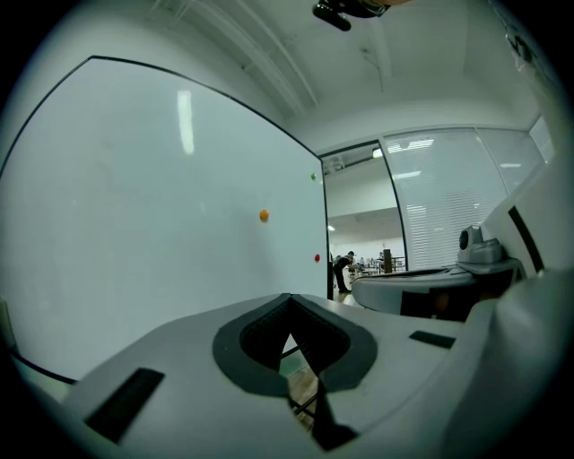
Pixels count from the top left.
Q1. Say the depth of the point at (321, 203). In inches, please.
A1. 25.4 inches

Q2. Would you say the point at (216, 280) lies more than 6 inches from where the camera is?
A2. yes

Q3. which is nearer, the point at (264, 246) or the point at (358, 147)
A3. the point at (264, 246)

Q4. Is the point at (216, 143) farther from the camera than the point at (363, 257)?
A4. no

Q5. Give me the depth of the point at (391, 235). In inches, please.
A5. 118.9 inches

Q6. How far is the point at (358, 147) located from the point at (264, 246) in inches?
A6. 65.4 inches

Q7. Kindly provide the distance between the point at (321, 203) and the point at (391, 235). In inches, please.
A7. 136.3 inches

